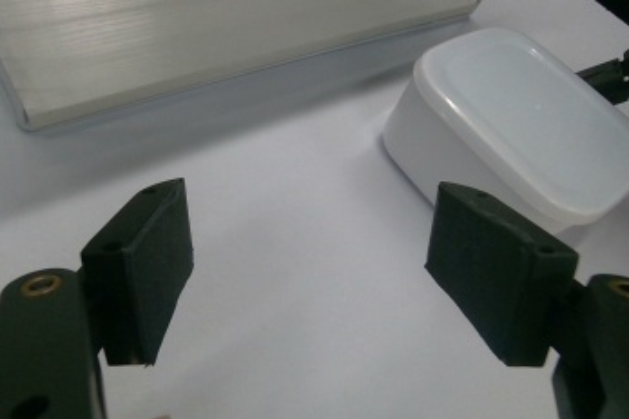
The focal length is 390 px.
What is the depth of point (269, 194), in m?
0.22
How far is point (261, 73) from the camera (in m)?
0.27
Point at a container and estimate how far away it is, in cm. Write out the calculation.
Position in the image: (501, 126)
Endpoints: (415, 64), (598, 216)
Size in pixels = sqrt((598 - 415)**2 + (216 - 64)**2) = 238 px
True size ~ 11.6 cm
Distance from the camera = focal length * true size / size in pixels = 390 * 11.6 / 238 = 19.0 cm
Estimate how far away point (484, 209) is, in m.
0.09
